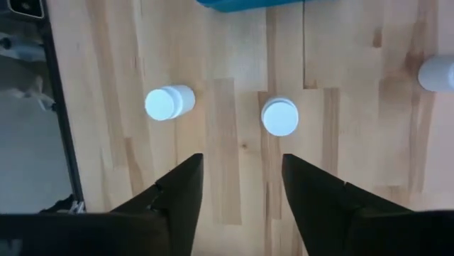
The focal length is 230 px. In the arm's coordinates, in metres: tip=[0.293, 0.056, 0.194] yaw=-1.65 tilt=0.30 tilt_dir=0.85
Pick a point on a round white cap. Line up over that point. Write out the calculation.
Round white cap: at (279, 114)
Going straight down, the gripper lands at: (268, 122)
Error right in the picture: about 0.011 m
Error up in the picture: about 0.009 m
Picture right, in the arm's axes = (cos(yaw), sin(yaw)) = (cos(-1.65), sin(-1.65)) = (-0.079, -0.997)
Picture up, in the arm's axes = (-sin(yaw), cos(yaw)) = (0.997, -0.079)
Move = error right * picture right + error up * picture up = 0.011 * (-0.079, -0.997) + 0.009 * (0.997, -0.079) = (0.008, -0.012) m
Target = tip + move = (0.293, 0.056) + (0.008, -0.012) = (0.301, 0.044) m
Length of the move = sqrt(0.008^2 + (-0.012)^2) = 0.014 m
Already lined up (within 0.02 m)? 0.014 < 0.02, so yes
